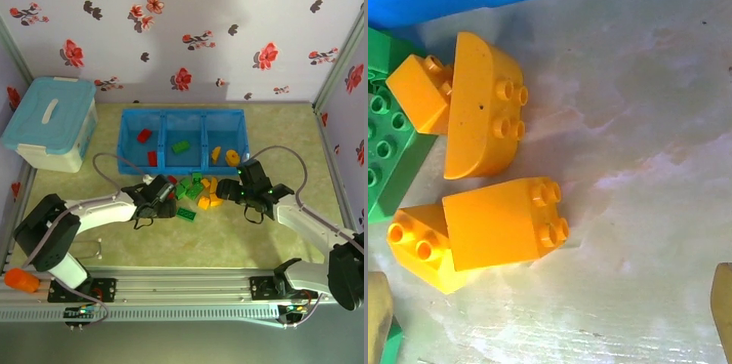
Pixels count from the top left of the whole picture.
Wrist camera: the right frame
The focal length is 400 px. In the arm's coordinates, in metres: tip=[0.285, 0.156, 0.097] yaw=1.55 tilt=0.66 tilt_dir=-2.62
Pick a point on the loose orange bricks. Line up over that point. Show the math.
Loose orange bricks: at (504, 224)
Where the gripper would land: (623, 236)
Gap right in the image: about -0.039 m
Gap up in the image: about 0.008 m
Image right, in the arm's axes = (cos(yaw), sin(yaw)) = (cos(1.55), sin(1.55)) = (0.021, 1.000)
Image up, in the arm's axes = (-sin(yaw), cos(yaw)) = (-1.000, 0.021)
Move = gap right * image right + gap up * image up = -0.039 * (0.021, 1.000) + 0.008 * (-1.000, 0.021) = (-0.009, -0.039) m
Target = tip + move = (0.285, 0.156) + (-0.009, -0.039) = (0.276, 0.117) m
Distance to move = sqrt((-0.009)^2 + (-0.039)^2) = 0.040 m
Lined up already (within 0.02 m)? 0.040 >= 0.02, so no
